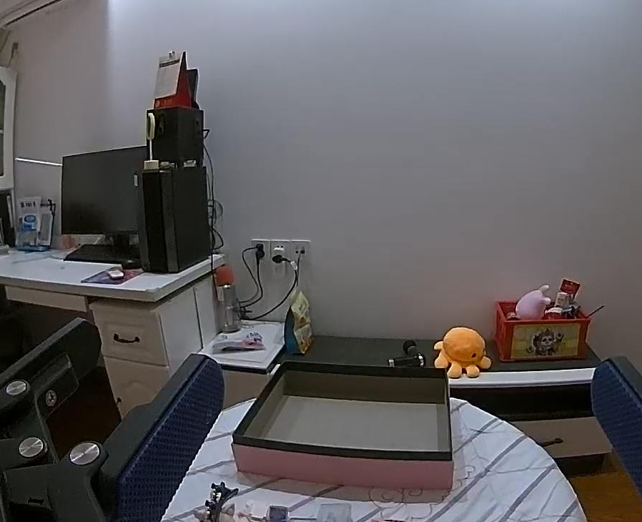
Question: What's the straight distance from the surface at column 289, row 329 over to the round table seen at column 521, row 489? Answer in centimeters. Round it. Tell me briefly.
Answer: Just about 121 cm.

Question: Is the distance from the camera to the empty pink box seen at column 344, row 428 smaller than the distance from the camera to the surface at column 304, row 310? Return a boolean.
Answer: True

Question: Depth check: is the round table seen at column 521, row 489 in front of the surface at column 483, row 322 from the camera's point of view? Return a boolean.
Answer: True

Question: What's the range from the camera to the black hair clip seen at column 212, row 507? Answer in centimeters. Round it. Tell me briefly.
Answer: I'd say 41 cm.

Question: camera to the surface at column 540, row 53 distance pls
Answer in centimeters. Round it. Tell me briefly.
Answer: Close to 136 cm.

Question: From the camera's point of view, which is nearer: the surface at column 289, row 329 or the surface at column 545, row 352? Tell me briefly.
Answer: The surface at column 545, row 352 is nearer the lens.

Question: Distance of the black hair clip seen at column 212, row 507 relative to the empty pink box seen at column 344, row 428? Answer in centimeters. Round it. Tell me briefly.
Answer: ~27 cm

